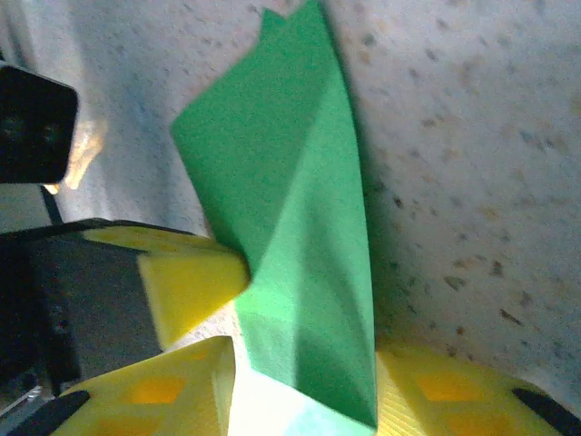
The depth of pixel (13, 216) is 0.150 meters.
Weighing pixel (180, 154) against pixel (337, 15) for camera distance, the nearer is pixel (337, 15).
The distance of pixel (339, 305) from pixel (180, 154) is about 0.098 meters.
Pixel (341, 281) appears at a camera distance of 0.101 meters.
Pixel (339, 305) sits 0.106 meters from the camera.
